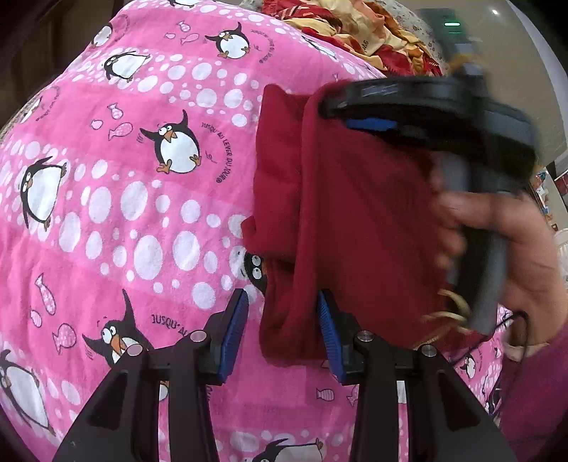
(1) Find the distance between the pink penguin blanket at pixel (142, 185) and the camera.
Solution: I'd say 112 mm.
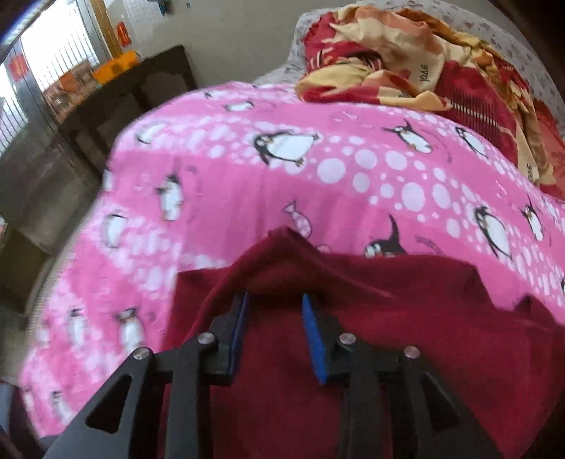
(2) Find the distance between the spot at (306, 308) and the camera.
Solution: I'd say 102 mm.
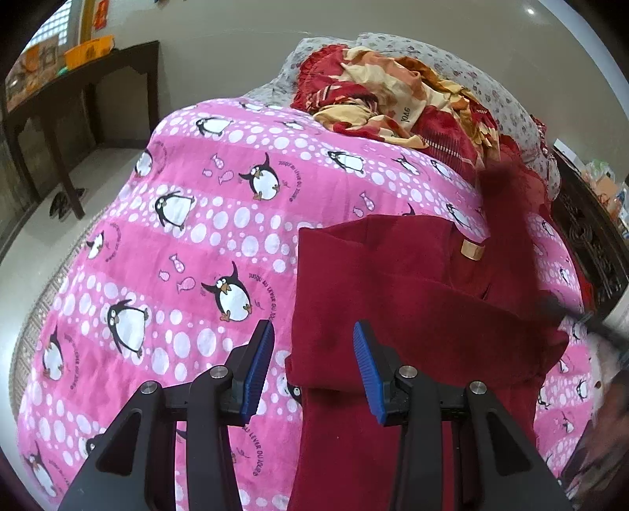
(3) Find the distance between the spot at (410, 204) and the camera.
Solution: I'd say 290 mm.
